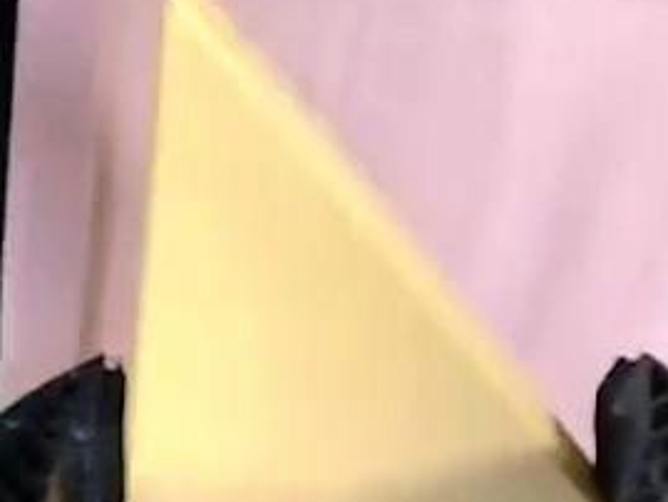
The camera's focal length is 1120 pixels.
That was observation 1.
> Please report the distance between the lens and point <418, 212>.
About 0.143 meters from the camera.
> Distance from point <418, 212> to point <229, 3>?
Looks like 0.036 meters.
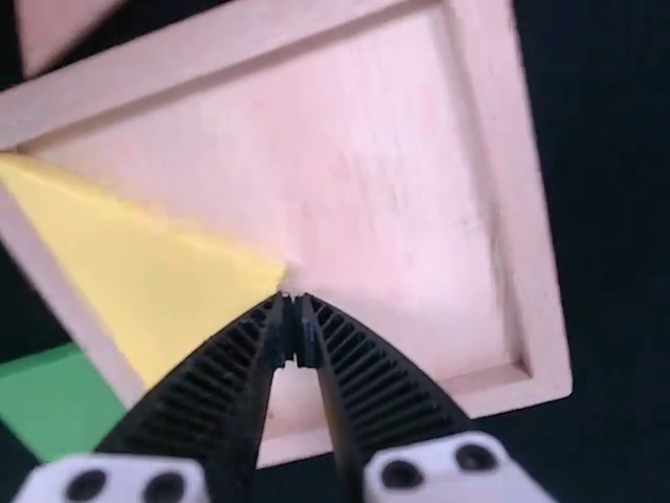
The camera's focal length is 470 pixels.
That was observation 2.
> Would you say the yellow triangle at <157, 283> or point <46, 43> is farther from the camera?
I'd go with the yellow triangle at <157, 283>.
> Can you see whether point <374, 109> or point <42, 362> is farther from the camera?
Point <42, 362>.
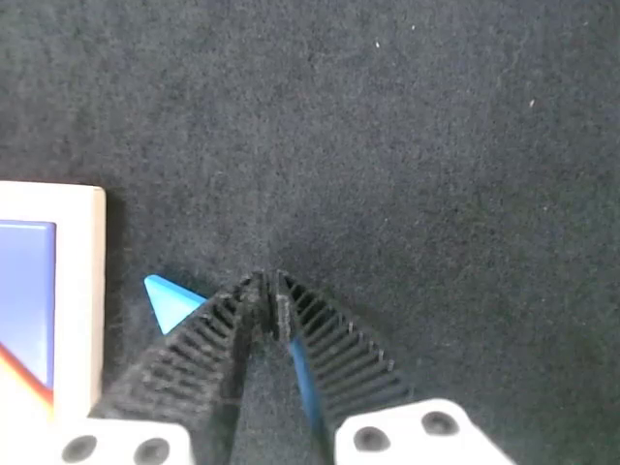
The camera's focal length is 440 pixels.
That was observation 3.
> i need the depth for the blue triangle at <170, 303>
Roughly 0.124 meters from the viewpoint.
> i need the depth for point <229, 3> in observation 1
Close to 0.126 meters.
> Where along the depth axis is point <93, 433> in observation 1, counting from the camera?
Its depth is about 0.111 meters.
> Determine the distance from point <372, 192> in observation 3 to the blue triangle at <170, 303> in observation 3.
Estimated: 0.066 meters.
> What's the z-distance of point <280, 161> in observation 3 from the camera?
It's 0.128 meters away.
